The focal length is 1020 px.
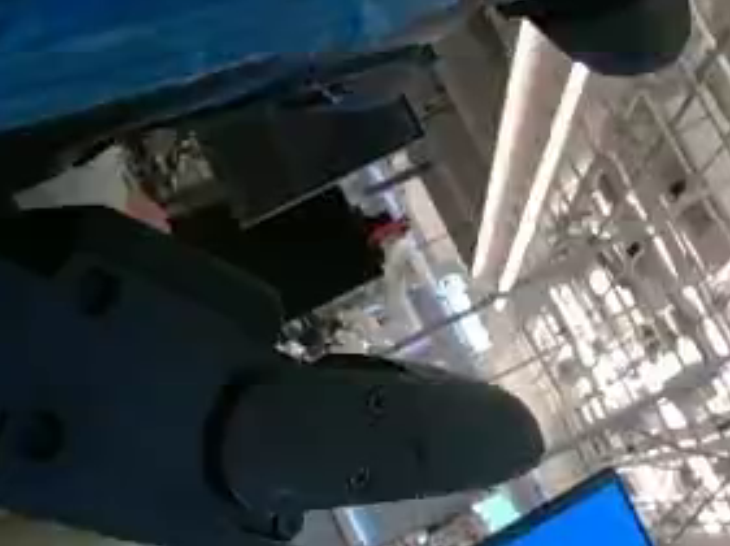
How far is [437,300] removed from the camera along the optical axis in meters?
5.75

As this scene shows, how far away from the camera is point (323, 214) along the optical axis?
219.5 centimetres

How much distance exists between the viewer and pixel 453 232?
5737 mm

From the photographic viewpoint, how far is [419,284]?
573.2 centimetres

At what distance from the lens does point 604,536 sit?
3.779 ft

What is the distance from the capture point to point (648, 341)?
20.156ft

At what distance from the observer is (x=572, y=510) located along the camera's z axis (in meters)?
1.15
